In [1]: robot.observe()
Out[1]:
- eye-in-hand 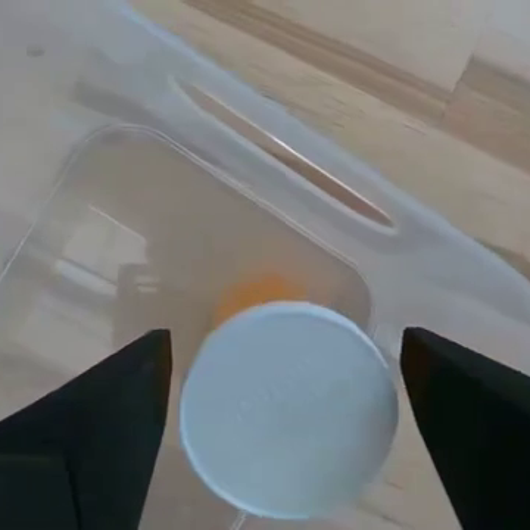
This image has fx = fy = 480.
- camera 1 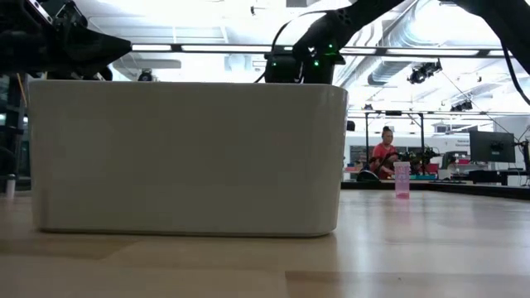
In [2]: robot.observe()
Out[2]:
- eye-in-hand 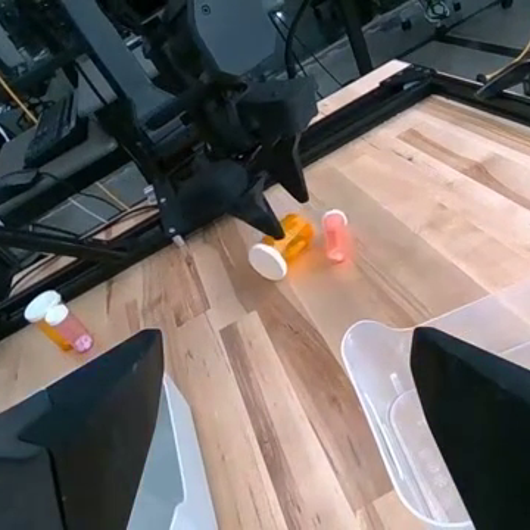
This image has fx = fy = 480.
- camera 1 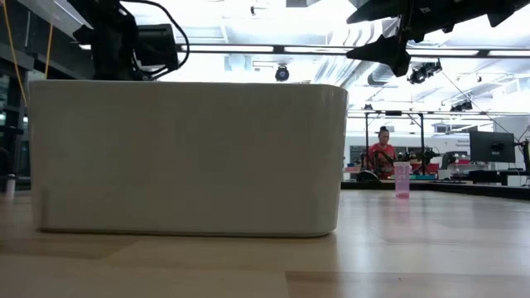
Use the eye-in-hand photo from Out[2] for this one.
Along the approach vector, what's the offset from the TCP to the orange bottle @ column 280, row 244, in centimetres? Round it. 38cm
